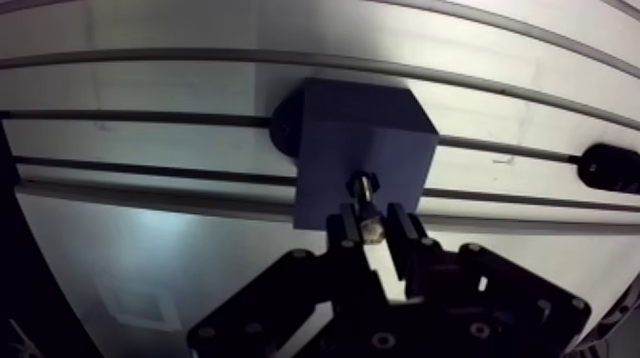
**Question:** What's the depth of the blue block at (367,152) in this frame, in millimetres? Tell me briefly.
**Answer:** It's 195 mm away.

**Question:** At what distance from the camera does the surface at (15,63) appear, in millimetres? Tell me briefly.
**Answer:** That's 231 mm.

**Question:** Estimate the camera's range to the surface at (407,259). I need it in millimetres. Tell me briefly.
**Answer:** Looks like 141 mm.

**Question:** depth of the surface at (187,302)
I need it in millimetres. Tell me briefly.
**Answer:** The depth is 372 mm.

**Question:** What's the camera-distance offset of the surface at (122,186) beyond the surface at (52,80), in millimetres? Tell me briefly.
**Answer:** Approximately 60 mm.

**Question:** How far off is the surface at (75,238) from whoever took this picture, in millimetres? Tell me briefly.
**Answer:** 321 mm from the camera.

